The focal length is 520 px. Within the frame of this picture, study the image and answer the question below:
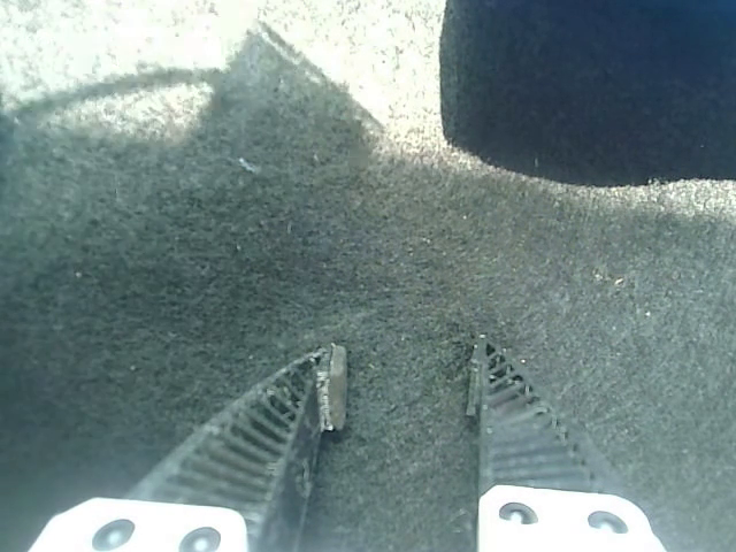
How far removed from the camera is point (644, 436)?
14.0cm

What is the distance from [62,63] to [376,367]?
9.9 centimetres

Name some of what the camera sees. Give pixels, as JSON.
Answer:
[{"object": "black shirt", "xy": [576, 79]}]

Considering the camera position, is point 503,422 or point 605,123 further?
point 605,123

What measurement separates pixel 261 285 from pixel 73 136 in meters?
0.053

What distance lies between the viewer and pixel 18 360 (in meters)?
0.112

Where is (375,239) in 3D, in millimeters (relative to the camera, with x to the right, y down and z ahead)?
(3, -7, 125)

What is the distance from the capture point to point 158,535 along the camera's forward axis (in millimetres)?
71

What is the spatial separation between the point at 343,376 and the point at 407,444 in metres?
0.025

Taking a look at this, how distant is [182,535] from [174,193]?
0.074 meters

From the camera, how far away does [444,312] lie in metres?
0.129

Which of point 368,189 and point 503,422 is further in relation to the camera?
point 368,189

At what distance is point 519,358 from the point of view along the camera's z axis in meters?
0.136

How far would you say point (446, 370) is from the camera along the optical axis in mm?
126

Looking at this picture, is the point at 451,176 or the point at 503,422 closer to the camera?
the point at 503,422

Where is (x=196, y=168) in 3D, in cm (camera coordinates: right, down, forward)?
(-3.8, -2.3, 12.0)

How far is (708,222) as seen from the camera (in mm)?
146

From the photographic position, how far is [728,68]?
0.394 feet
